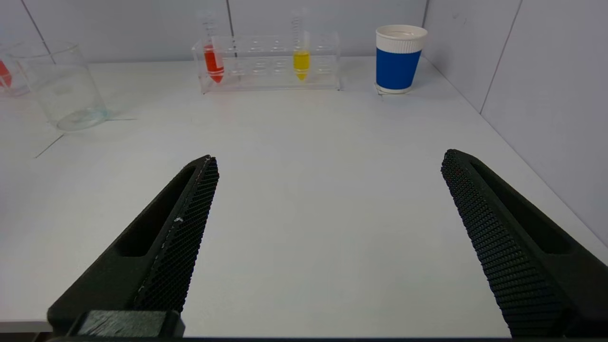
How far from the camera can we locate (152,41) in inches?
25.56

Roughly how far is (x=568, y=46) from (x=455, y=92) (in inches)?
8.29

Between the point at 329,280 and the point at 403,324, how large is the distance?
60mm

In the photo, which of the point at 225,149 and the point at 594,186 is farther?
the point at 225,149

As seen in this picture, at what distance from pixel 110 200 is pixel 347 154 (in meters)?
0.263

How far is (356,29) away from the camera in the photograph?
642 mm

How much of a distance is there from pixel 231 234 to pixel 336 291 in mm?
106

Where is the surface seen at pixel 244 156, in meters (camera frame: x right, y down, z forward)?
(-0.075, -0.023, 0.375)

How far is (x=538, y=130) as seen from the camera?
0.335 metres

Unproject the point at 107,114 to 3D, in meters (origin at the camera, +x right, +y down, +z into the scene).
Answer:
(-0.301, -0.091, 0.464)

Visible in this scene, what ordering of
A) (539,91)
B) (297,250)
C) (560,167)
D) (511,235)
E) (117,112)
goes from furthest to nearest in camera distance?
(117,112) > (539,91) > (560,167) > (297,250) > (511,235)

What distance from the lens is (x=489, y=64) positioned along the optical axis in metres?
0.418

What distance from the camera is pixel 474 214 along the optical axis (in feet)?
0.328

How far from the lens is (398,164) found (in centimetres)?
35.5

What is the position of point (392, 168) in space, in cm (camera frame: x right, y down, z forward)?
(9.7, -0.8, 35.0)

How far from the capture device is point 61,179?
346 millimetres

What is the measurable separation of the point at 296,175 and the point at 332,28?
1.408 feet

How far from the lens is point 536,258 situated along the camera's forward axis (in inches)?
2.88

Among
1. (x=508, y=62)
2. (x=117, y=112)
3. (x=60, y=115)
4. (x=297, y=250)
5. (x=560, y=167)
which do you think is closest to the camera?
(x=297, y=250)

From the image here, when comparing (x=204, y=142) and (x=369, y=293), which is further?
(x=204, y=142)

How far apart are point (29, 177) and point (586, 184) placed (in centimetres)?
57.5

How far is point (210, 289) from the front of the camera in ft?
0.772

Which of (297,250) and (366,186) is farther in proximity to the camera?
(366,186)
